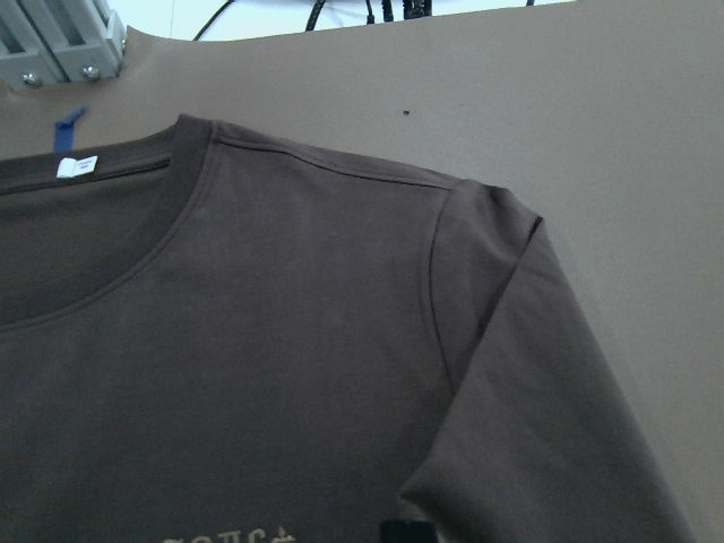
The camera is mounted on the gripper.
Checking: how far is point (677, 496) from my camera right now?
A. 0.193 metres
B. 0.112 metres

A. 0.193 metres

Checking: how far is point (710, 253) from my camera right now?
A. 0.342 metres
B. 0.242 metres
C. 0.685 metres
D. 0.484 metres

B. 0.242 metres

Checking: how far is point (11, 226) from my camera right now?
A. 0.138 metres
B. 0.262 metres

B. 0.262 metres

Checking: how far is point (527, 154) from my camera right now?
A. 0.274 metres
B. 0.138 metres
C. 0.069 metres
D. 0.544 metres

A. 0.274 metres

